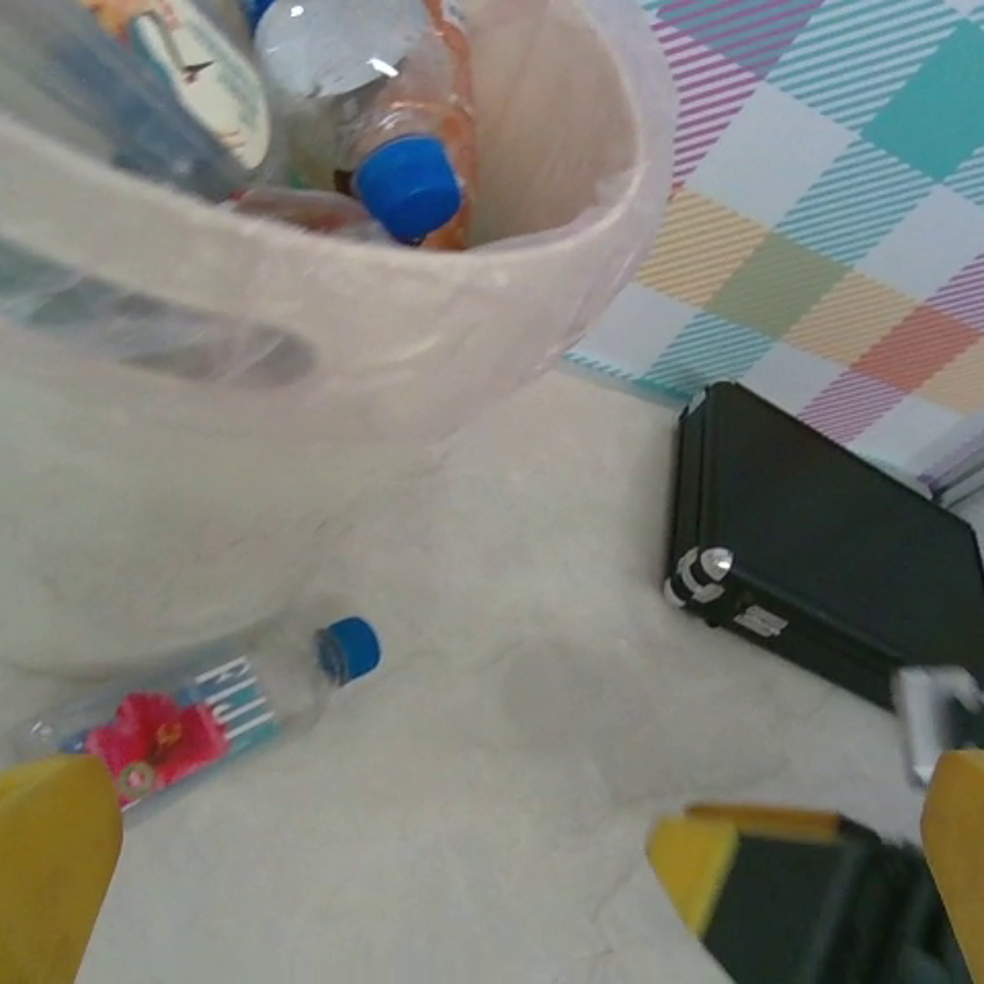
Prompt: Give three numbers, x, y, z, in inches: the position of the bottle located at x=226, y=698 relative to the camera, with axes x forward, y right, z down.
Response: (13.7, -4.9, 3.5)

